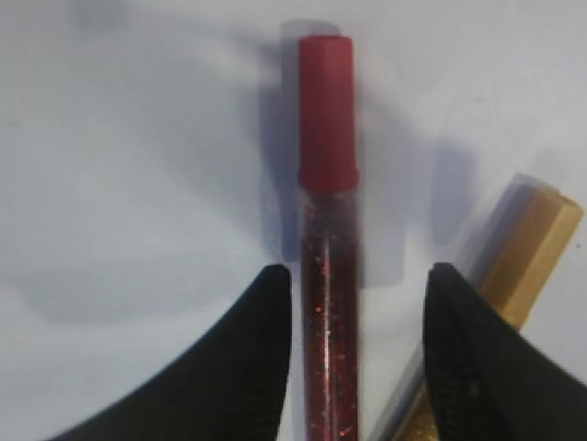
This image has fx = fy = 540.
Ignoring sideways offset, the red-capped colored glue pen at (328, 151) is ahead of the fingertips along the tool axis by 0.009 m.
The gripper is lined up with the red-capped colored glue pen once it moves 0.007 m left and 0.036 m up.
